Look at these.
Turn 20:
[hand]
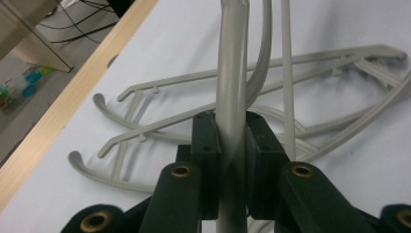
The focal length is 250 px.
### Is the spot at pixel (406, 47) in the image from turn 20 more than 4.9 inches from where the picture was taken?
Yes

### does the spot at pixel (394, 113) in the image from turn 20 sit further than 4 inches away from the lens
Yes

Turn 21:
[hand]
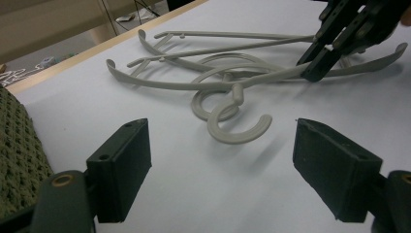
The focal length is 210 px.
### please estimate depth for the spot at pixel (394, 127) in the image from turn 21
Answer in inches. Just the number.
8.7

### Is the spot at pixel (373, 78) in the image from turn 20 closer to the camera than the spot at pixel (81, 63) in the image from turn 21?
Yes

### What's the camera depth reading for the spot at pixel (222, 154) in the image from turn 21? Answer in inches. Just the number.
8.6

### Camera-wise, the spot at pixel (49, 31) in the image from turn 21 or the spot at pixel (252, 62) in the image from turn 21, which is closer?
spot at pixel (252, 62) in the image from turn 21

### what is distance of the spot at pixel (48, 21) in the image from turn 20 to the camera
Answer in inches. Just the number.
81.1

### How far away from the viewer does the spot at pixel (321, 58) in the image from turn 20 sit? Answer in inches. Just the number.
11.3

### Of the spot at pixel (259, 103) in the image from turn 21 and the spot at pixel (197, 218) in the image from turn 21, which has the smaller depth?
spot at pixel (197, 218) in the image from turn 21

